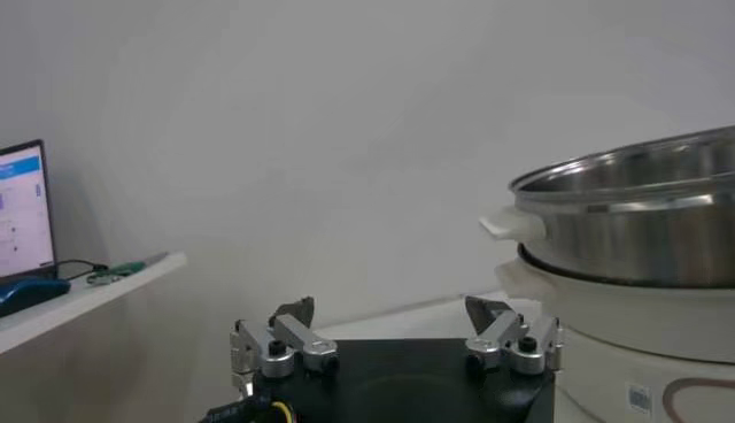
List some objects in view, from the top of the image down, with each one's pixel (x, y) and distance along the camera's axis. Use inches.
1. stainless steel steamer pot: [659, 213]; 9.7 in
2. laptop: [26, 237]; 25.7 in
3. blue computer mouse: [21, 294]; 17.4 in
4. white electric cooker: [629, 353]; 11.3 in

